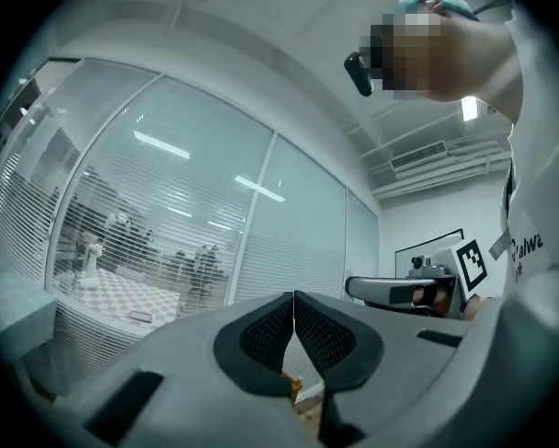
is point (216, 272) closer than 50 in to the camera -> yep
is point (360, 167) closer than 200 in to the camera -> yep
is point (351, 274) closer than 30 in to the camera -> nope
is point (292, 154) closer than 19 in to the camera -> nope
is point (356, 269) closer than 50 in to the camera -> nope
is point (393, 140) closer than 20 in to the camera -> nope
